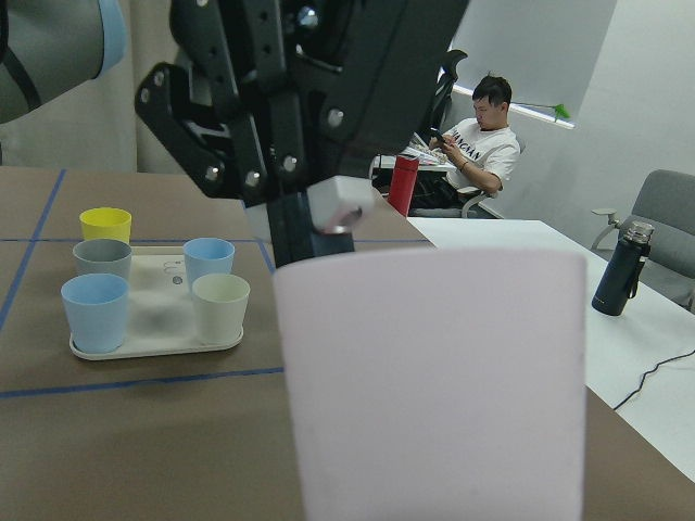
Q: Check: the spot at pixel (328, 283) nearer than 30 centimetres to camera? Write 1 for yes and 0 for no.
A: 1
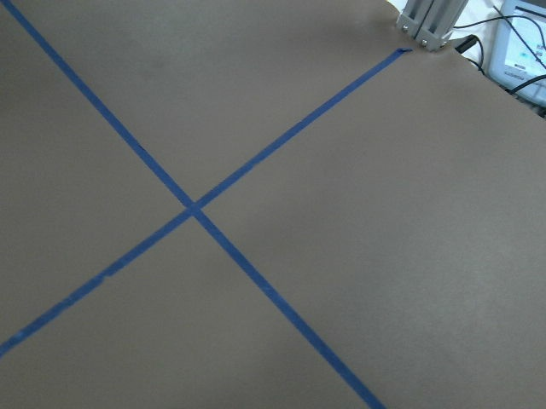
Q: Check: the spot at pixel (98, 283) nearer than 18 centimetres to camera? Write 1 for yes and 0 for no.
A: 0
